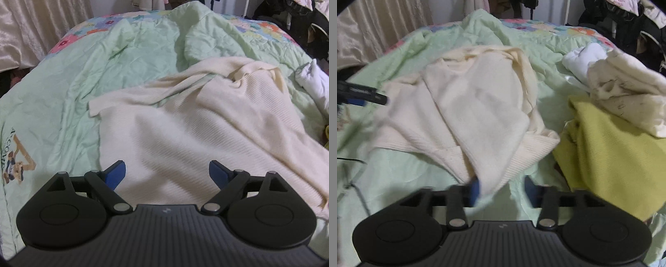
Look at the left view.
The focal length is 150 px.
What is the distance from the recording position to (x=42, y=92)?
1.104 ft

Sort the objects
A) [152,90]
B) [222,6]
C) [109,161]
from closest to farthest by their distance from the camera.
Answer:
[109,161] < [152,90] < [222,6]

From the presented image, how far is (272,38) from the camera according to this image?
1.856 ft

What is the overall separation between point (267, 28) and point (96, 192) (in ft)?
3.736

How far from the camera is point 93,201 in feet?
0.198

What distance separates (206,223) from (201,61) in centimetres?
35.5

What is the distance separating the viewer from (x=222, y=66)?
31.4 cm

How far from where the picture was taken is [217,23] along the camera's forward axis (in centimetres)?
38.9

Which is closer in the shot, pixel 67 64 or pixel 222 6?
pixel 67 64

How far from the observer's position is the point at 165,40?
43.7cm

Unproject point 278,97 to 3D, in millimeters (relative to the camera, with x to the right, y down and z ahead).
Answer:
(241, -70, 257)

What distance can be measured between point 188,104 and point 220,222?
253 mm

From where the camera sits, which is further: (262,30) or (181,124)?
(262,30)

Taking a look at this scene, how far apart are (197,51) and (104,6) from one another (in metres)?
1.484

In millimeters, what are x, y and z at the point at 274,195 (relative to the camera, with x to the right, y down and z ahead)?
(56, 33, 58)

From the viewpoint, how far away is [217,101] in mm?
256

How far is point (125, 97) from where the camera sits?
0.334 m

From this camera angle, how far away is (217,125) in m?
0.235

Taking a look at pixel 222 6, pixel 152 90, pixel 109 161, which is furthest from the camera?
pixel 222 6

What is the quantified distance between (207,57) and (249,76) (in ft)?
0.419

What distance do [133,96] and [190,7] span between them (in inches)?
15.02

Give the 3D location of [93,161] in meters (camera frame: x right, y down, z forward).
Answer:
(-0.130, 0.058, 0.252)

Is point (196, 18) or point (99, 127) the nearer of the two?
point (99, 127)
